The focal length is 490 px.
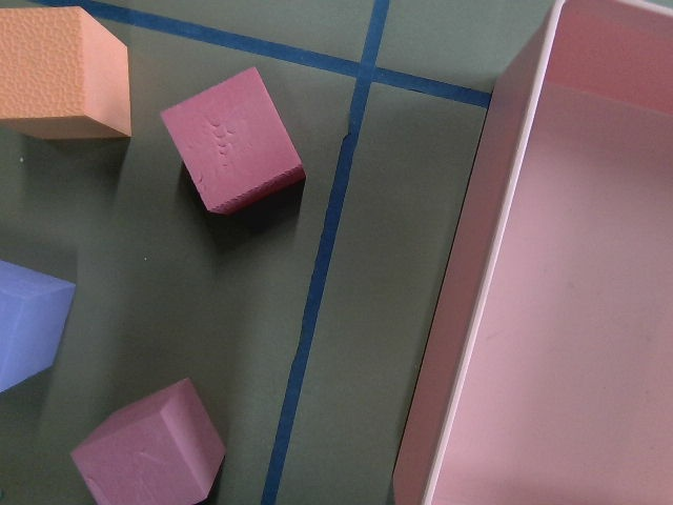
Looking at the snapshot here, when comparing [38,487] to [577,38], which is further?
[38,487]

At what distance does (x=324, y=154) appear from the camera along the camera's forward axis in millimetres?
334

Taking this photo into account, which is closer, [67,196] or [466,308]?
[466,308]

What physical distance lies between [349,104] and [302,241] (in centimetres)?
9.9

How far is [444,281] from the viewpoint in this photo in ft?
1.090

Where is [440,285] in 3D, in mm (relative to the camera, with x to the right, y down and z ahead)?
(72, 24, 340)

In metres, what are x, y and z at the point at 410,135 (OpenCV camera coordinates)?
(0.050, -0.080, 0.334)

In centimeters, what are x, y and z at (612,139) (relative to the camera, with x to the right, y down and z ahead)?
(19.0, -7.7, 33.6)

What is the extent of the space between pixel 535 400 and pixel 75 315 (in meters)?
0.328

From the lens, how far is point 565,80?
325mm

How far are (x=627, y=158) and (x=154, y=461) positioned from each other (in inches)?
14.39

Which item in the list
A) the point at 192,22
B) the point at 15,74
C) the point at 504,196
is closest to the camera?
the point at 504,196

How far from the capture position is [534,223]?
1.110 ft

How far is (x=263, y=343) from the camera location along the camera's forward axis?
340mm

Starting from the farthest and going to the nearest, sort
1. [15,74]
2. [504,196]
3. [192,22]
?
1. [192,22]
2. [15,74]
3. [504,196]

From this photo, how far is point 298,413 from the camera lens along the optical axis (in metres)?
0.344

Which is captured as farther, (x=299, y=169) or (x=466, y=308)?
(x=299, y=169)

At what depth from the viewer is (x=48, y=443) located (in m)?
0.341

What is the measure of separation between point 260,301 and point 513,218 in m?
0.185

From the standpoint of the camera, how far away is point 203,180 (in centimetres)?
27.6

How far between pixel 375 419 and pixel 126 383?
0.580ft

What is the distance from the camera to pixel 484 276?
24.0 cm

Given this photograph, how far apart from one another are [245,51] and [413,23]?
116 mm
